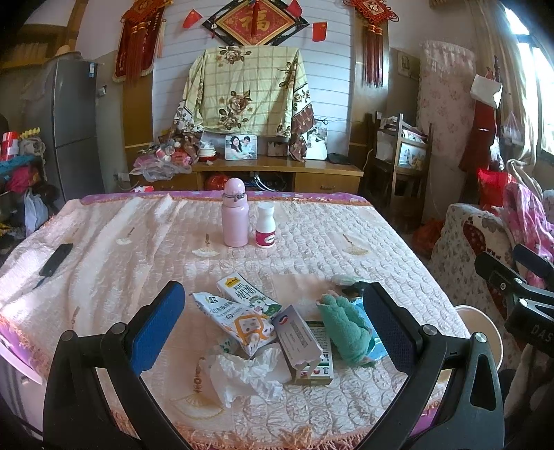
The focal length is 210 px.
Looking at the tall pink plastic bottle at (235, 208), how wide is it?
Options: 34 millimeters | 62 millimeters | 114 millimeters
62 millimeters

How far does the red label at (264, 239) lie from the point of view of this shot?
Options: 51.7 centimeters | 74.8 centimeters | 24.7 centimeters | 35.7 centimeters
51.7 centimeters

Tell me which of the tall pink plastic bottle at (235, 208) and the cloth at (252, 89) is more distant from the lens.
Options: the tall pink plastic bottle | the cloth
the cloth

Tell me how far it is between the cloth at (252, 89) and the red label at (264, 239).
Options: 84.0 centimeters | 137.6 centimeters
137.6 centimeters

